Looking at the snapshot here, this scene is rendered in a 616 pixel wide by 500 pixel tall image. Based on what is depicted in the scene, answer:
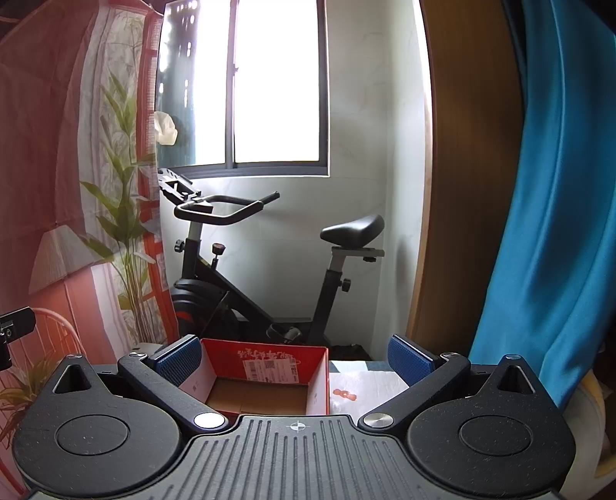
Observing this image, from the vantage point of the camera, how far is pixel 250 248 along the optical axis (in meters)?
1.373

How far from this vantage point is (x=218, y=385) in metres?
0.656

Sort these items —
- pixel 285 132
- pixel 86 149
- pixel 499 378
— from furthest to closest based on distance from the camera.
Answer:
pixel 285 132, pixel 86 149, pixel 499 378

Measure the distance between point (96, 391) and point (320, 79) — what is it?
4.941ft

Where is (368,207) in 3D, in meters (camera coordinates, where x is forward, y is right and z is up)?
(1.256, 0.329, 0.275)

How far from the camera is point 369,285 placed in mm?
1381

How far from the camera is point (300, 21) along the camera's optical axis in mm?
1099

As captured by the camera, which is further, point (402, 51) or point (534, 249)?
point (402, 51)

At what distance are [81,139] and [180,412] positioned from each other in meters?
0.765

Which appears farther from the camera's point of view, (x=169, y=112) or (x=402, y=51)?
(x=169, y=112)

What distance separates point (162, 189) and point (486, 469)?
1.081 metres

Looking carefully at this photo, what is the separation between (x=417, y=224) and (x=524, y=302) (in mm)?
494

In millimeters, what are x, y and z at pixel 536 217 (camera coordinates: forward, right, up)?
(357, 410, 87)

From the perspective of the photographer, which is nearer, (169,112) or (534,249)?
(534,249)

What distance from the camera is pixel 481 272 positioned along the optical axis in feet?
2.284

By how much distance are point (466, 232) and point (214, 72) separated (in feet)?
4.660

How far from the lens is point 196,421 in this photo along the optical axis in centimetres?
6.1

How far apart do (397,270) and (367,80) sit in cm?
85.6

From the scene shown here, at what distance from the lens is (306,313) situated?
56.62 inches

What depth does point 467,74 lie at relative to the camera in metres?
0.521

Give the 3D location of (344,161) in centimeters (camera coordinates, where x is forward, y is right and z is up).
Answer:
(120.5, 21.5, 47.4)

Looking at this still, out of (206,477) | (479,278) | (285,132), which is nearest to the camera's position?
(206,477)

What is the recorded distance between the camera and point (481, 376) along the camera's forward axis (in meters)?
0.080
